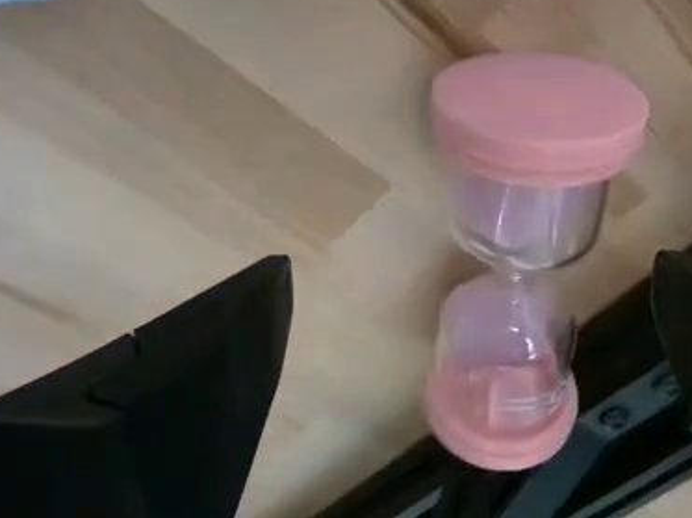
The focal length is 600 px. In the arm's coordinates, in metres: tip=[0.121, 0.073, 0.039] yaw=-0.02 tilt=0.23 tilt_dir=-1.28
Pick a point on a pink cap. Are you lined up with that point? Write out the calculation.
Pink cap: at (537, 112)
Going straight down, the gripper lands at: (472, 217)
Offset right in the image ≈ 0.013 m
Offset up in the image ≈ 0.023 m
Image right, in the arm's axes = (cos(yaw), sin(yaw)) = (cos(-0.02), sin(-0.02)) = (1.000, -0.020)
Image up, in the arm's axes = (-sin(yaw), cos(yaw)) = (0.020, 1.000)
Move = offset right * image right + offset up * image up = 0.013 * (1.000, -0.020) + 0.023 * (0.020, 1.000) = (0.013, 0.023) m
Goal = tip + move = (0.121, 0.073) + (0.013, 0.023) = (0.134, 0.096) m
Length of the move = sqrt(0.013^2 + 0.023^2) = 0.026 m
Lined up (within 0.02 m)? 0.026 >= 0.02, so no
